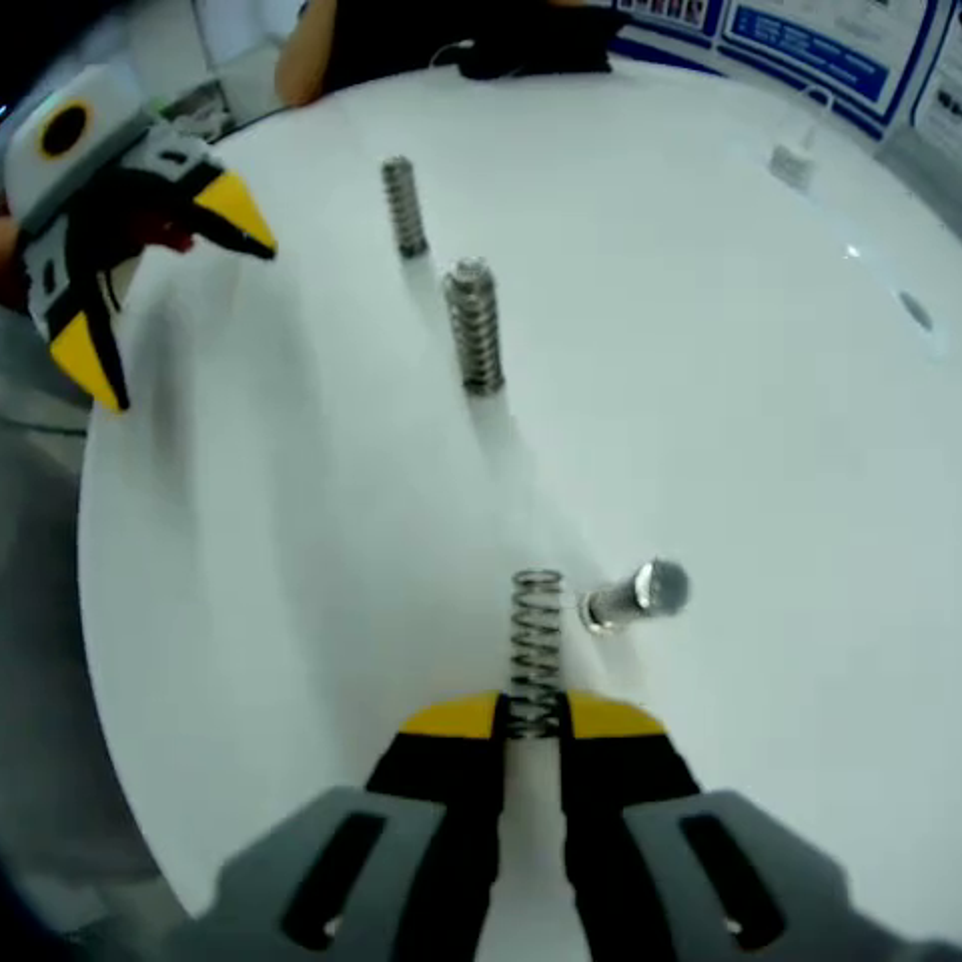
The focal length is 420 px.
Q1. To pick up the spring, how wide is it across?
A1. 1.5 centimeters.

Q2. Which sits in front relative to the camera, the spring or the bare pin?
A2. The bare pin.

